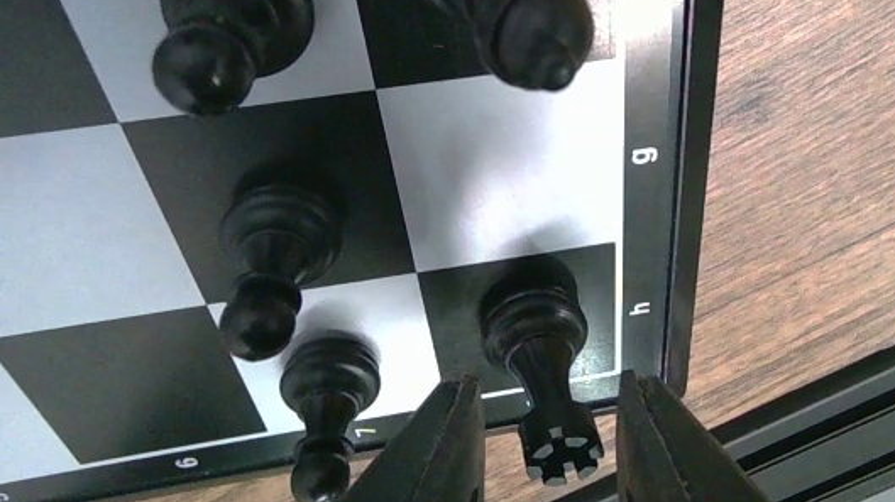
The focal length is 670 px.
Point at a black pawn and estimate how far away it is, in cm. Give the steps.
Position in the image: (239, 14)
Opposite edges: (164, 18), (310, 35)
Span in the image = √((310 − 164)² + (35 − 18)²) = 147 px
Real span ≈ 1.5 cm
Distance = focal length × real span / span in the image = 670 × 1.5 / 147 = 6.8 cm
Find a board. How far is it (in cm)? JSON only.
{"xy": [464, 171], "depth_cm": 9.4}
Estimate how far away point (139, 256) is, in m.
0.09
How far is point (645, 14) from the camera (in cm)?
8.6
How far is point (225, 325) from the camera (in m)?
0.07
